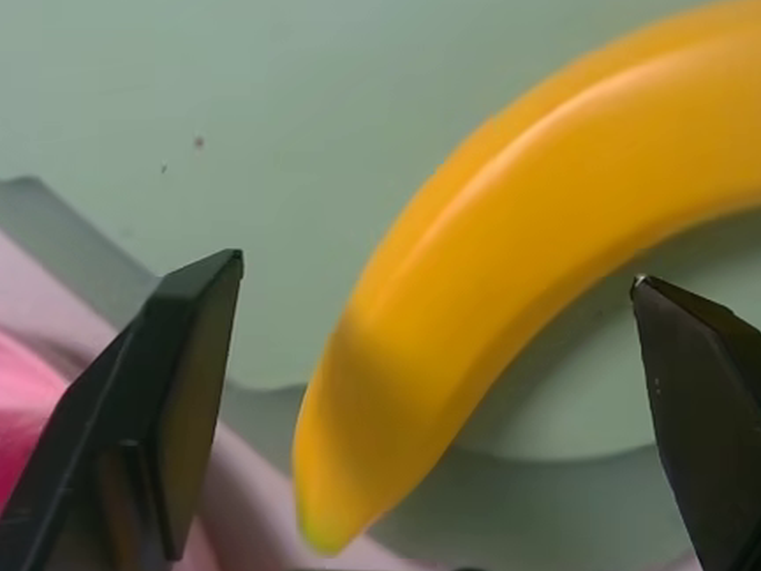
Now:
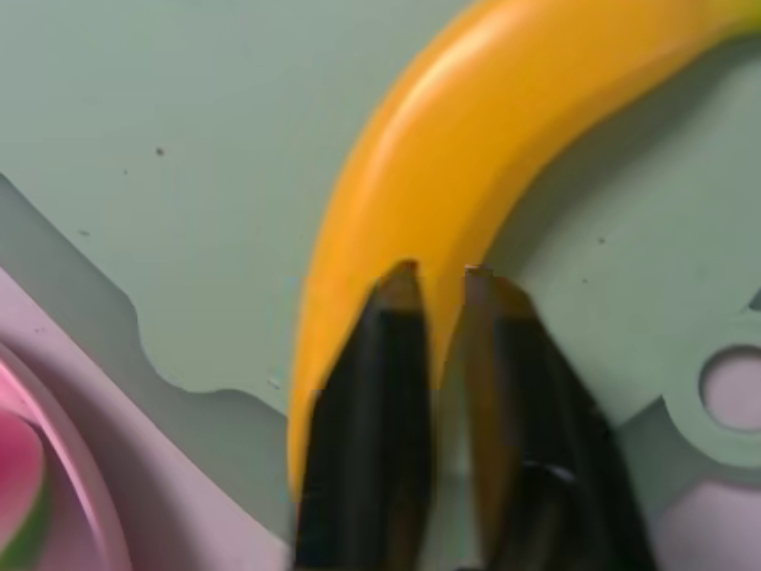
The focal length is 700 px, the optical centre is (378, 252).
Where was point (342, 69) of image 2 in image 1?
[380, 26]
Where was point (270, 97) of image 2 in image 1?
[305, 67]
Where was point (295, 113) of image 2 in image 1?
[334, 81]
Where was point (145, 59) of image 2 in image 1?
[168, 40]
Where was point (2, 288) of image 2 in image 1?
[56, 296]
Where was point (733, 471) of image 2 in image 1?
out of view
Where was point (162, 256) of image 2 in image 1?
[212, 250]
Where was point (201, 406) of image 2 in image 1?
[270, 402]
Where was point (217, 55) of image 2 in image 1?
[243, 27]
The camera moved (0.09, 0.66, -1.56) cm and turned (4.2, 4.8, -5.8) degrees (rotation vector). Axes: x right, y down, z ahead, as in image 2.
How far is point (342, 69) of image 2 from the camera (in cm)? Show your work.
In image 1: (380, 26)
Lens distortion: small
With the camera's turn undone = (380, 26) rotated by (-4.2, -4.8, 5.8) degrees = (342, 79)
Parallax in y = 79 - 69 = 10 px
Pixels from centre = 79 - 252 = -173 px
Depth = (focal length × move down - pixels from centre × move ahead) / parallax = (700 × 0.66 - (-173) × (-1.56)) / 10 = (462 - 269.88) / 10 = 192.12 / 10 = 19.2 cm
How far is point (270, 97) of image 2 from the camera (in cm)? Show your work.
In image 1: (305, 67)
Lens distortion: small
With the camera's turn undone = (305, 67) rotated by (-4.2, -4.8, 5.8) degrees = (263, 110)
Parallax in y = 110 - 97 = 13 px
Pixels from centre = 110 - 252 = -142 px
Depth = (focal length × move down - pixels from centre × move ahead) / parallax = (700 × 0.66 - (-142) × (-1.56)) / 13 = (462 - 221.52) / 13 = 240.48 / 13 = 18.5 cm
